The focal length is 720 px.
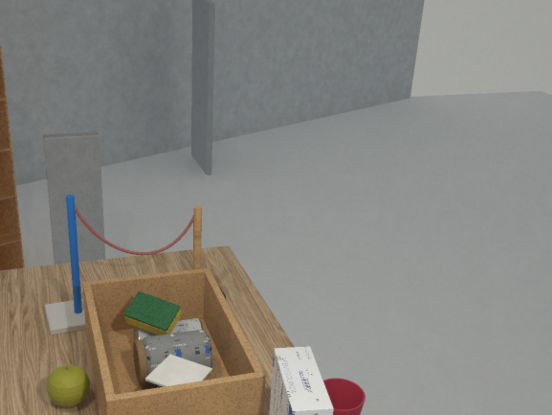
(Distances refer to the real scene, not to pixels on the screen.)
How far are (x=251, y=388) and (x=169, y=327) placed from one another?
9.70 inches

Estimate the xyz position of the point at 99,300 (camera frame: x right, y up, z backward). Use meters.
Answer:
(-0.357, -0.187, -1.437)

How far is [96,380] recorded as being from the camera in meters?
1.30

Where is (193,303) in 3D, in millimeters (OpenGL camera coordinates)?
(-175, -203, -1514)

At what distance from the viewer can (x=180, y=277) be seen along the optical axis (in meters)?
1.48

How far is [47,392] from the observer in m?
1.24

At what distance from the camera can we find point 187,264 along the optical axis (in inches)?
69.53

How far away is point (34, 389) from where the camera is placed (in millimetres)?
1296

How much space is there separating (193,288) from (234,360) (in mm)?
239

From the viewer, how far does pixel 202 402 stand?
1.16 meters

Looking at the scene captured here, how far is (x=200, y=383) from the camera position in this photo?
1152 mm

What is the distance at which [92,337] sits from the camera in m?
1.29

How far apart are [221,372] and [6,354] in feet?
1.39

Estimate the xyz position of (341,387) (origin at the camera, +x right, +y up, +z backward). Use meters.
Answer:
(0.113, -0.312, -1.236)

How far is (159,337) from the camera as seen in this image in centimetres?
131.5
